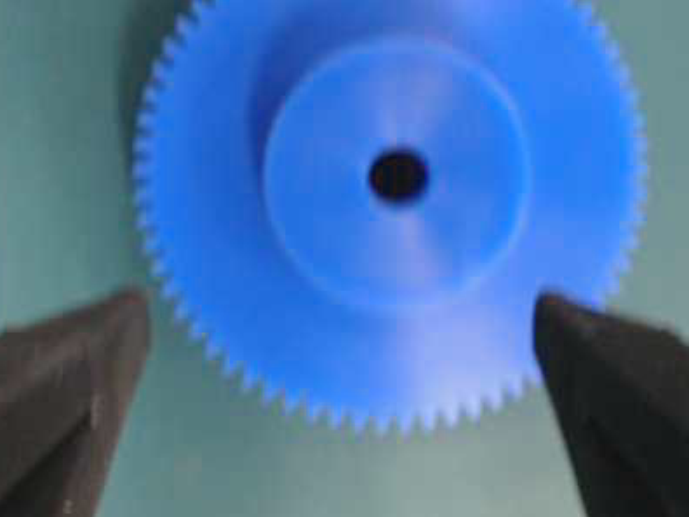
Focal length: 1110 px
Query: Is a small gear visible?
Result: yes
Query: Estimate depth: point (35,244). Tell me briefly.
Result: About 21.7 cm from the camera.
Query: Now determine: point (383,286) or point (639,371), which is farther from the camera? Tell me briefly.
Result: That's point (383,286).
